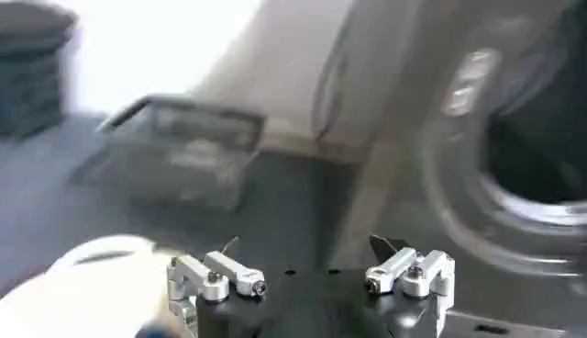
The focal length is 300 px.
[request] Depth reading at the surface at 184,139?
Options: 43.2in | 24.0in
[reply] 43.2in
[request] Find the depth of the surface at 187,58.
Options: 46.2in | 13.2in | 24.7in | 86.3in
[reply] 46.2in
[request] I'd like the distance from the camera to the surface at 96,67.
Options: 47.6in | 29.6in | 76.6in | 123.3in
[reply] 47.6in
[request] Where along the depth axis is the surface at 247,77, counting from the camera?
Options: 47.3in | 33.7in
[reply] 47.3in
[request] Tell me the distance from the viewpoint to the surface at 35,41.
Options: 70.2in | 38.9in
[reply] 38.9in
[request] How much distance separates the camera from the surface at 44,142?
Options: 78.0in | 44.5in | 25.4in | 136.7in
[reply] 44.5in
